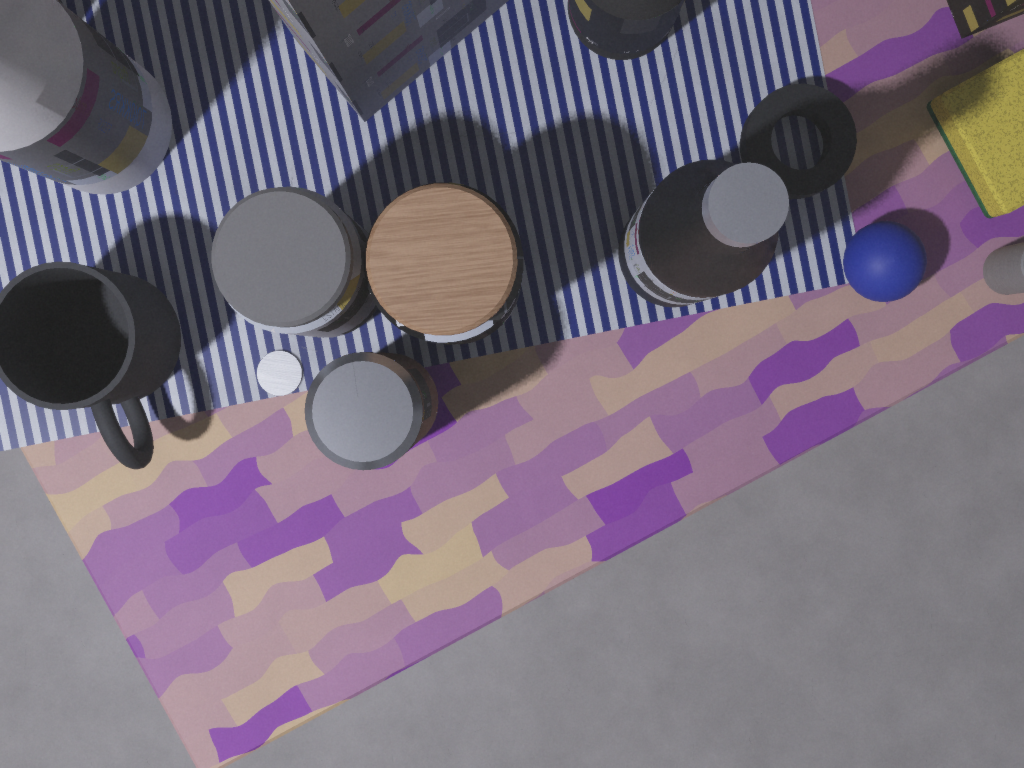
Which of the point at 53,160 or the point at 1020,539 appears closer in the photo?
the point at 53,160

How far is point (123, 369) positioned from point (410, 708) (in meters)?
0.925

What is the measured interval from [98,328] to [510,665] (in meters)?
0.863

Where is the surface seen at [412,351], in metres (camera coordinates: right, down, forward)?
(-0.054, -0.018, 0.727)

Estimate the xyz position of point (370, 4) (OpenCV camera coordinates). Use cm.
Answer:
(-5.8, -15.7, 55.1)

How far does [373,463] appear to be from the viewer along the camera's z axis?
595mm

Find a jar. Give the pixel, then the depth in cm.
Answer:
[444,263], 58.9 cm

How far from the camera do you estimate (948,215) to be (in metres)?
0.726

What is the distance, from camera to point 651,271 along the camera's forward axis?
610 millimetres

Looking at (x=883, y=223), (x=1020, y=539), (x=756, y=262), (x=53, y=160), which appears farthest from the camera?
(x=1020, y=539)

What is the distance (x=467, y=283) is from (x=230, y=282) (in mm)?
103

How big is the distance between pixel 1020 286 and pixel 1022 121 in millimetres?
88

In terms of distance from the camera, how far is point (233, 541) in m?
0.729

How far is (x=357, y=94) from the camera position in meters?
0.661

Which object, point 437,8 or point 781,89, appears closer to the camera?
point 437,8

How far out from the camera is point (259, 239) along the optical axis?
58.1cm

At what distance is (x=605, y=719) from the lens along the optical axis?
1.484 meters

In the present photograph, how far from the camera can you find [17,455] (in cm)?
147.8
